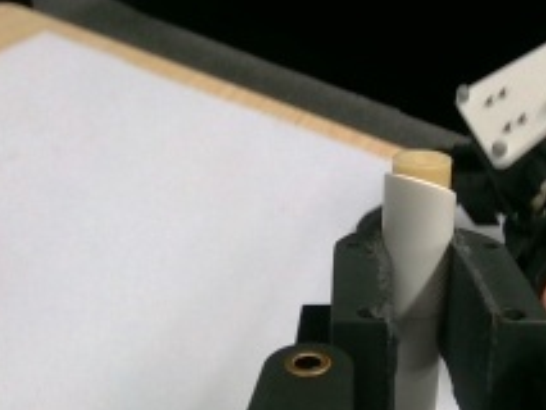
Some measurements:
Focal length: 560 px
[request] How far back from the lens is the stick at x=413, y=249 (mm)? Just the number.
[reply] 95
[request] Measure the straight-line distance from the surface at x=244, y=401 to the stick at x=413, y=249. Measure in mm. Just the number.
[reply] 193
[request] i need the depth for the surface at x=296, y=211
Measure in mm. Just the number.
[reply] 367
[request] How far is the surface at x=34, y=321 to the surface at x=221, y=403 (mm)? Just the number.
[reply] 101
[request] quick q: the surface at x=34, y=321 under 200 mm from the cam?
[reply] no
